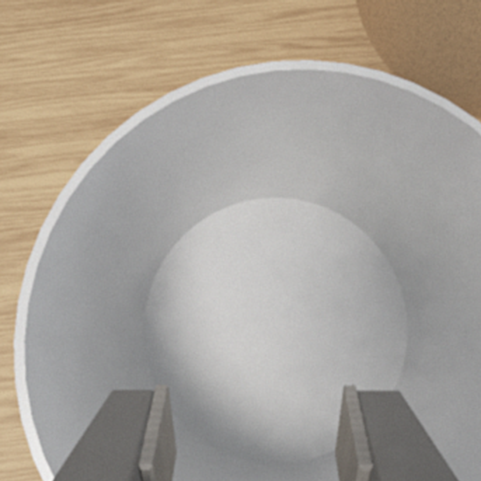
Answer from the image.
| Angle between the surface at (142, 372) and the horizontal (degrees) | 72 |
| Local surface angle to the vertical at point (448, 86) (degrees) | 3 |
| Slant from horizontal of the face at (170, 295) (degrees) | 0 |
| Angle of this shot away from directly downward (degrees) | 8 |
